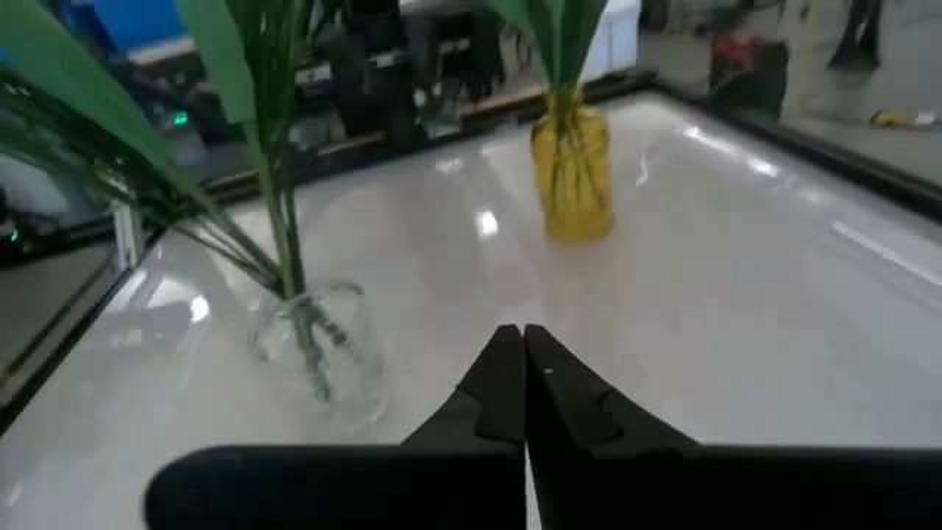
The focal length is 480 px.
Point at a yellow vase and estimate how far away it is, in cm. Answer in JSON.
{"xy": [570, 131], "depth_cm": 37.9}
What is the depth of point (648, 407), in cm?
26.7
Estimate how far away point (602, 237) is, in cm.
41.6
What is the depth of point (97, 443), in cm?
33.3
